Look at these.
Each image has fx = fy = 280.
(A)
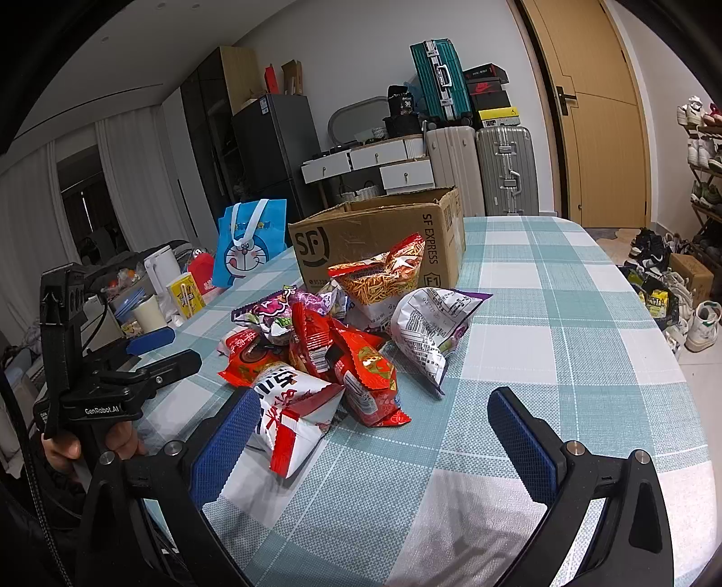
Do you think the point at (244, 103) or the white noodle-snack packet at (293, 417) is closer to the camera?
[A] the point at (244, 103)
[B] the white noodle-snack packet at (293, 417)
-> [B] the white noodle-snack packet at (293, 417)
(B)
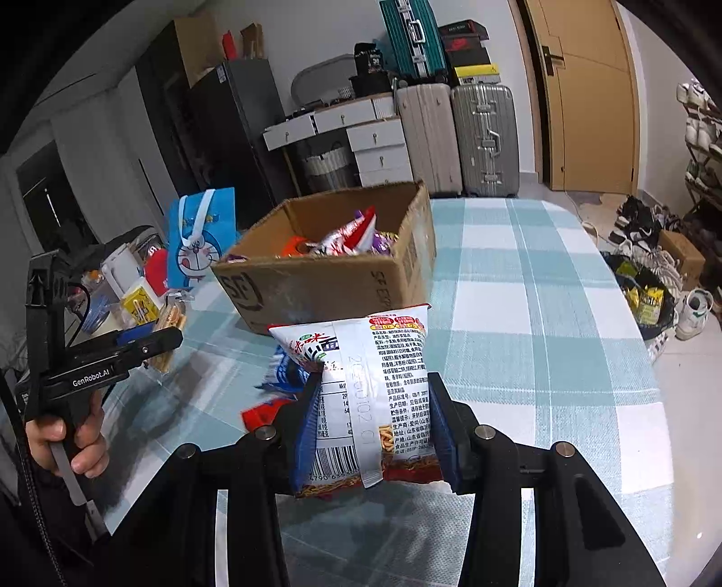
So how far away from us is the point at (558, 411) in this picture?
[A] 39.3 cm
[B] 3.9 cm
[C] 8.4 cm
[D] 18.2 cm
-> [D] 18.2 cm
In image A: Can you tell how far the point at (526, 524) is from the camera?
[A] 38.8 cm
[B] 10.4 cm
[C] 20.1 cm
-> [B] 10.4 cm
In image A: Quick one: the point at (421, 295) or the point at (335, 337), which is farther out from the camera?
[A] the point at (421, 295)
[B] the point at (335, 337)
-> [A] the point at (421, 295)
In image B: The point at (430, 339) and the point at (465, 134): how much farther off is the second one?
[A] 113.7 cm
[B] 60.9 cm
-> [A] 113.7 cm
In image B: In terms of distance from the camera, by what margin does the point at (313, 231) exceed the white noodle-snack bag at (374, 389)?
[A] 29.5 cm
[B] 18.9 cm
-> [A] 29.5 cm
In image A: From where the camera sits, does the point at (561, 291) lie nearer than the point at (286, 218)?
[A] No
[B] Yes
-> [B] Yes
